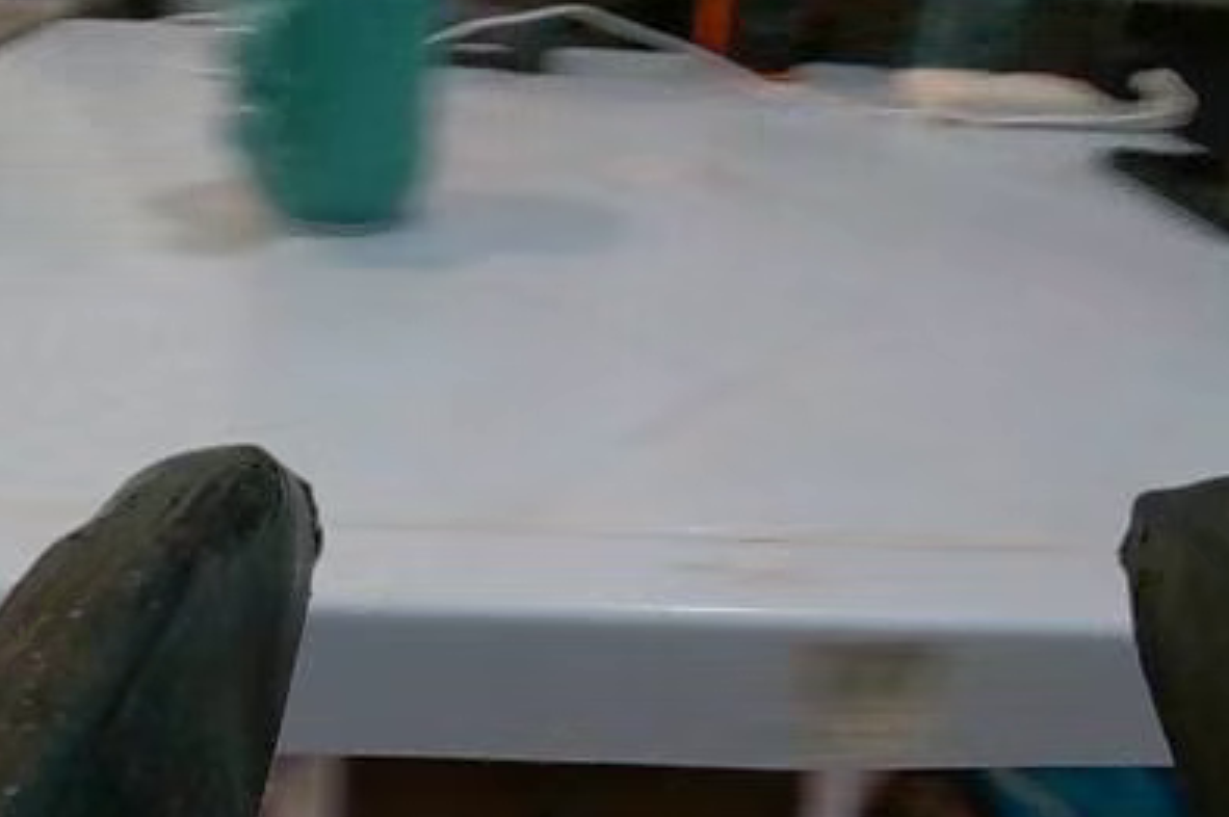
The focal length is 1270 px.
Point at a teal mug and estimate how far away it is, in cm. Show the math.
Location: (294, 38)
Opposite edges: (238, 78), (430, 98)
Apparent size = √((430 − 238)² + (98 − 78)²) = 193 px
Actual size ≈ 6.6 cm
Depth = focal length × actual size / apparent size = 1270 × 6.6 / 193 = 43.4 cm
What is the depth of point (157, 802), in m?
0.071
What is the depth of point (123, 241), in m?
0.444
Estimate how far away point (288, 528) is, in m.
0.097
